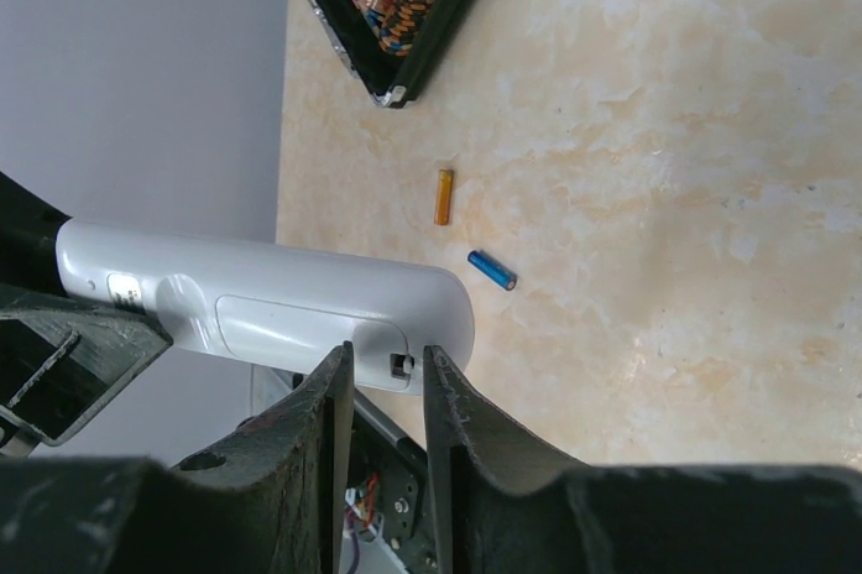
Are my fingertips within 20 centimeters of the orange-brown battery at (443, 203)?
Nope.
